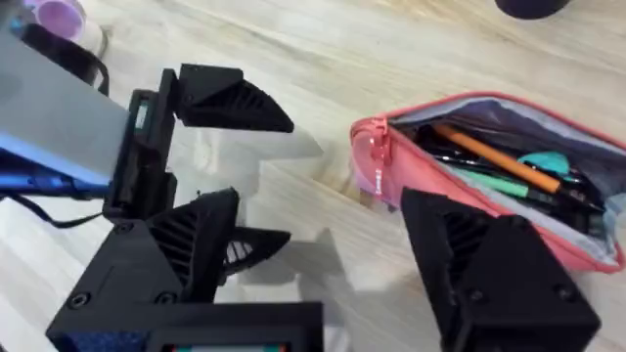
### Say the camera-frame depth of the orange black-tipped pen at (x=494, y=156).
0.306 m.

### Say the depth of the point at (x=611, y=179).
0.280 m.

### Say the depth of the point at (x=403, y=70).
0.403 m.

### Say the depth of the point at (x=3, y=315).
0.450 m.

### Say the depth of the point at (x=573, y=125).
0.252 m.

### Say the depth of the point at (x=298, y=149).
0.410 m.

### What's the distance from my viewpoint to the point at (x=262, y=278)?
0.377 m.

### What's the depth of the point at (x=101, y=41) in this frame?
0.543 m.

